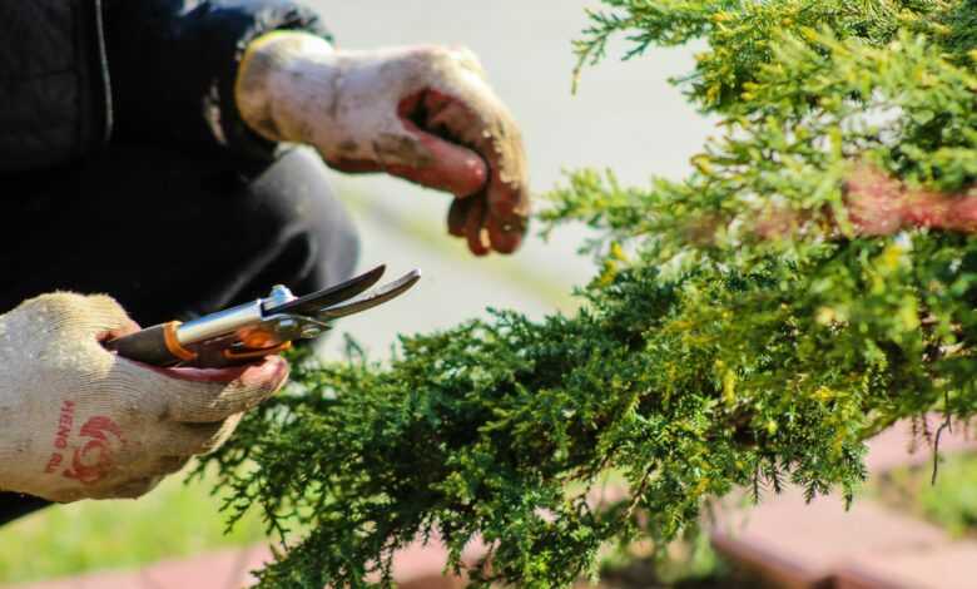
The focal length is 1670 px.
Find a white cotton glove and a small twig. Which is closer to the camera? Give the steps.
White cotton glove: at (396, 124), depth ≈ 105.0 cm
Small twig: at (936, 444), depth ≈ 73.2 cm
Depths: 73.2 < 105.0
Closer to the camera: small twig
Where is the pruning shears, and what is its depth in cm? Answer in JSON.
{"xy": [258, 323], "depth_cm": 79.5}
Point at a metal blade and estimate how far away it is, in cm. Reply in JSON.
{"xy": [330, 295], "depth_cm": 81.0}
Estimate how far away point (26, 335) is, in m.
0.829
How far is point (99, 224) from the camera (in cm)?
119.4
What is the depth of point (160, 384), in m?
0.813
